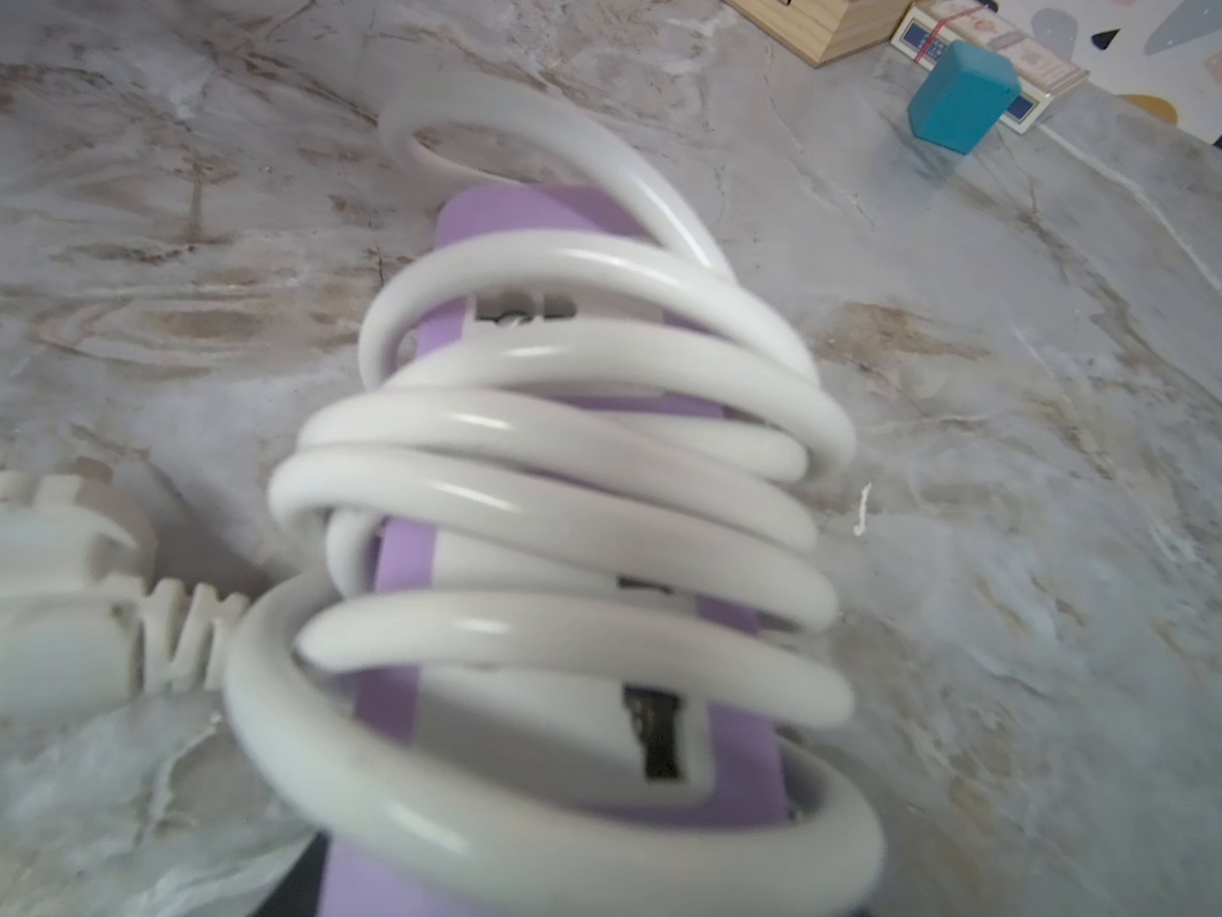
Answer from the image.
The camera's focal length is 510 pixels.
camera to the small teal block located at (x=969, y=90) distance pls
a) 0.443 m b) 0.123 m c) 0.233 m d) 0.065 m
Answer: c
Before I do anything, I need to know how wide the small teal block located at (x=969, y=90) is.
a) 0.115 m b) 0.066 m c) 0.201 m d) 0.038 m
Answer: d
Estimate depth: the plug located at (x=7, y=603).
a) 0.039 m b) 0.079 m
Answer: b
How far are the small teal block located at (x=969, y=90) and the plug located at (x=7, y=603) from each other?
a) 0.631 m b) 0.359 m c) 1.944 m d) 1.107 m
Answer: b
